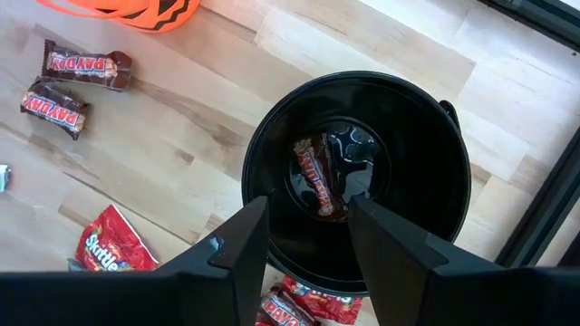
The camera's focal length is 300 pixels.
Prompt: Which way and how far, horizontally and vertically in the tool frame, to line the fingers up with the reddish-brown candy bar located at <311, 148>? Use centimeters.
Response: right by 1.0 cm, down by 3.1 cm

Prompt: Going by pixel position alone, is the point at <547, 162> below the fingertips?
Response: no

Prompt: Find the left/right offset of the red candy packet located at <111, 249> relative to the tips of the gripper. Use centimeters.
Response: left by 20.0 cm

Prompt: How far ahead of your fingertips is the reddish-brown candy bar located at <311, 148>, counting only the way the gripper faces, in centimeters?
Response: ~17.2 cm

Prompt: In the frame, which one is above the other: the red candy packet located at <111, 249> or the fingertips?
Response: the fingertips

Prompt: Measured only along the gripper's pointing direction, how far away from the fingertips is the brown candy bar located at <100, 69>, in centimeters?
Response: ~20.8 cm

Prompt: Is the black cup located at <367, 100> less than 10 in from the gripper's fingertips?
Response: yes

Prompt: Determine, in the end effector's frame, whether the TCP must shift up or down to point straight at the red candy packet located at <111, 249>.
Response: down

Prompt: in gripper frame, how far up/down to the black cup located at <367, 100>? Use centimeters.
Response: up by 2.1 cm

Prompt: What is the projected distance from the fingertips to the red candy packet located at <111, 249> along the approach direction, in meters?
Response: ~0.163 m

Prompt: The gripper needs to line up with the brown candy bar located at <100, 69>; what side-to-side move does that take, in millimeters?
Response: left by 199 mm

